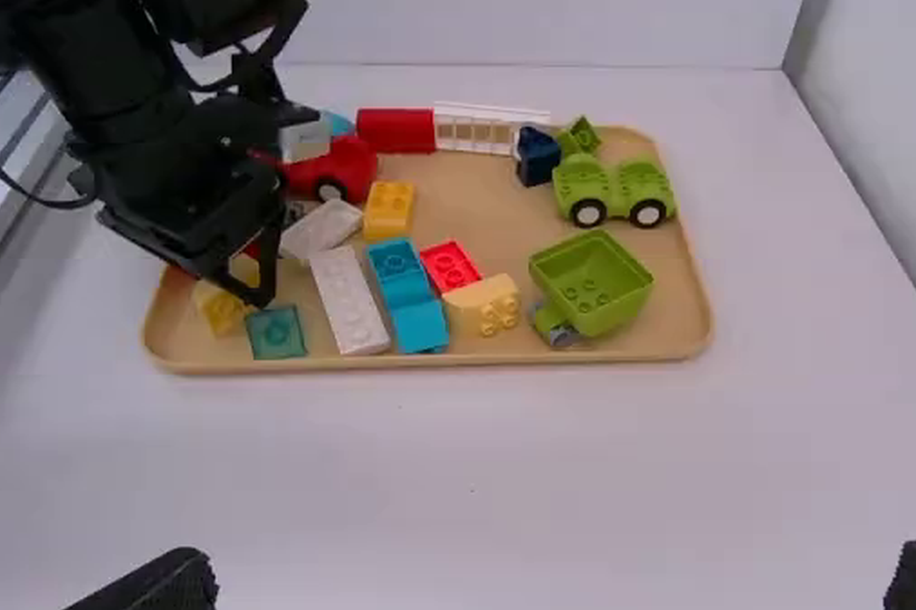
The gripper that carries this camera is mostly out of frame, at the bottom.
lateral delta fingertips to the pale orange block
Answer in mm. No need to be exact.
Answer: Approximately 48 millimetres to the left.
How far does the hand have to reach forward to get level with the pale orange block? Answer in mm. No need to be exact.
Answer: Approx. 348 millimetres.
